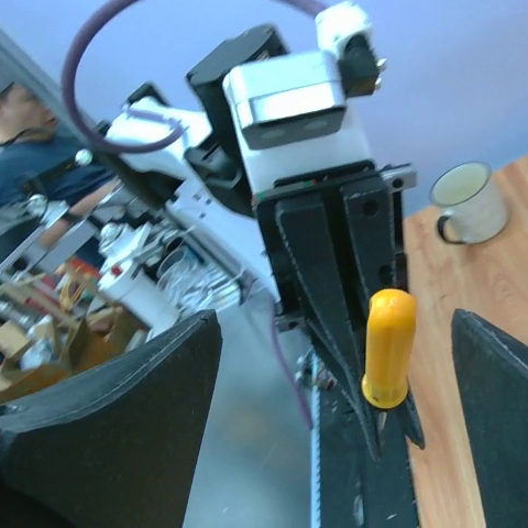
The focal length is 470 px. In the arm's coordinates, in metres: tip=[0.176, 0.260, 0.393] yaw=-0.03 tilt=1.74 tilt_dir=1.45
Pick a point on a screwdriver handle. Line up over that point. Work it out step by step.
Screwdriver handle: at (394, 307)
Spot straight below the gripper: (372, 381)
Offset right in the picture ≈ 0.022 m
Offset up in the picture ≈ 0.001 m
Picture right, in the arm's axes = (cos(yaw), sin(yaw)) = (cos(-0.03), sin(-0.03)) = (1.000, -0.030)
Picture up, in the arm's axes = (-sin(yaw), cos(yaw)) = (0.030, 1.000)
Move = offset right × picture right + offset up × picture up = 0.022 × (1.000, -0.030) + 0.001 × (0.030, 1.000) = (0.022, 0.000) m
Target = tip + move = (0.176, 0.260) + (0.022, 0.000) = (0.198, 0.260) m
Distance to move = √(0.022² + 0.000²) = 0.022 m
Lined up to begin with (within 0.02 m)? 0.022 ≥ 0.02, so no
